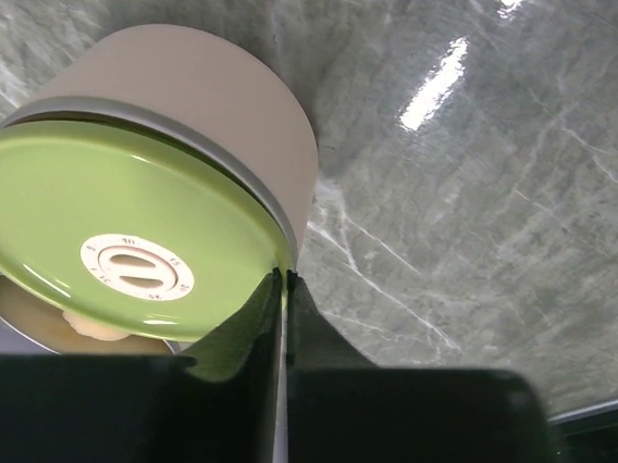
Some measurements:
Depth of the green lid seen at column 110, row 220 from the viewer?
13.4 centimeters
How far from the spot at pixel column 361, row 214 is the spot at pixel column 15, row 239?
14.9 centimeters
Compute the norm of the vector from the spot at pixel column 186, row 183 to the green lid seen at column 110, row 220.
3.5 centimeters
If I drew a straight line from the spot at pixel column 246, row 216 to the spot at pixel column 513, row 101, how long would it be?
10.9 centimeters
